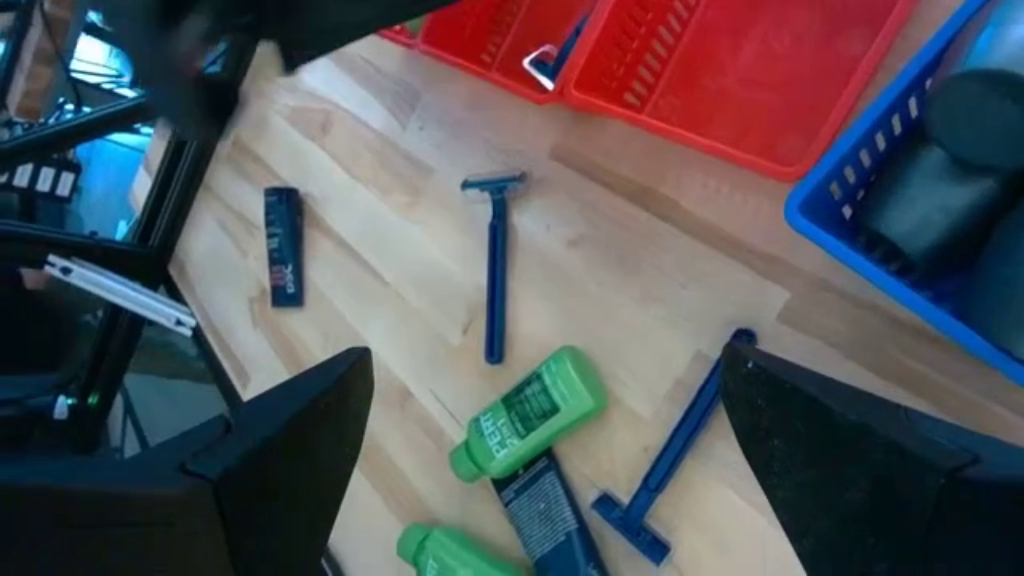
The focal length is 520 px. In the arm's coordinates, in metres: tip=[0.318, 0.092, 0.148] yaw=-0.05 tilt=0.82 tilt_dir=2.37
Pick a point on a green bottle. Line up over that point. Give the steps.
Green bottle: at (556, 399)
Where the gripper would land: (754, 365)
Gap right in the picture ~ -0.085 m
Gap up in the picture ~ -0.016 m
Picture right, in the arm's axes = (cos(yaw), sin(yaw)) = (cos(-0.05), sin(-0.05)) = (0.999, -0.050)
Picture up, in the arm's axes = (-sin(yaw), cos(yaw)) = (0.050, 0.999)
Move = gap right * picture right + gap up * picture up = -0.085 * (0.999, -0.050) + (-0.016) * (0.050, 0.999) = (-0.086, -0.012) m
Goal = tip + move = (0.318, 0.092) + (-0.086, -0.012) = (0.232, 0.080) m
Distance to move = sqrt((-0.086)**2 + (-0.012)**2) = 0.087 m
Lined up before the move (within 0.02 m)? 0.087 >= 0.02, so no
